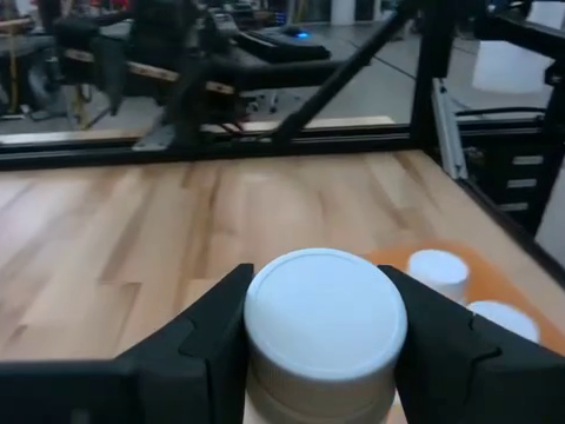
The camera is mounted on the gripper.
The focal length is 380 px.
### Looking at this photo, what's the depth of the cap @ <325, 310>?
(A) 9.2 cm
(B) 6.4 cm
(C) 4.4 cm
(A)

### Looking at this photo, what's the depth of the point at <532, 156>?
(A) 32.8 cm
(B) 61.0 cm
(B)

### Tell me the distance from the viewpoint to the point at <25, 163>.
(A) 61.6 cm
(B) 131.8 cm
(A)

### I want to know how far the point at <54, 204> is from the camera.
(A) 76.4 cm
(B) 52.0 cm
(B)

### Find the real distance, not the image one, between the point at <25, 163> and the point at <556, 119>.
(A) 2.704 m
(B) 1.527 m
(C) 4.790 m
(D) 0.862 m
(D)

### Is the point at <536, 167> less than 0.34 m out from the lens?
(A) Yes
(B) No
(B)

